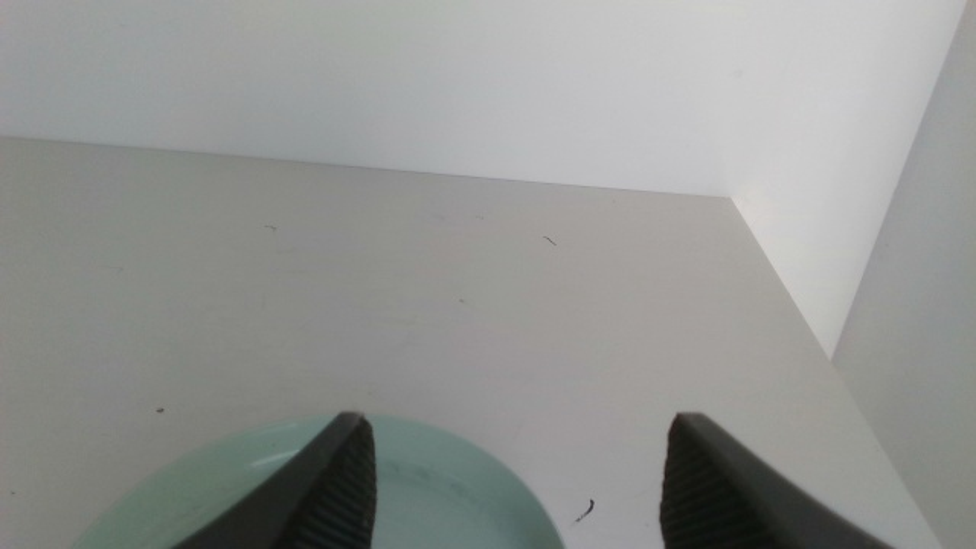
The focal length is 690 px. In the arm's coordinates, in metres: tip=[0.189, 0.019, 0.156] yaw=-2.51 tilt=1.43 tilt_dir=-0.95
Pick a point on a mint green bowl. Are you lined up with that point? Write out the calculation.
Mint green bowl: at (455, 502)
Going straight down, the gripper lands: below the picture
Error right in the picture ≈ -0.011 m
Error up in the picture ≈ 0.133 m
Picture right, in the arm's axes = (cos(yaw), sin(yaw)) = (cos(-2.51), sin(-2.51)) = (-0.807, -0.590)
Picture up, in the arm's axes = (-sin(yaw), cos(yaw)) = (0.590, -0.807)
Move = error right × picture right + error up × picture up = -0.011 × (-0.807, -0.590) + 0.133 × (0.590, -0.807) = (0.087, -0.101) m
Goal = tip + move = (0.189, 0.019) + (0.087, -0.101) = (0.276, -0.082) m
Distance to move = √(0.087² + (-0.101)²) = 0.133 m
Lined up (within 0.02 m)? 0.133 ≥ 0.02, so no
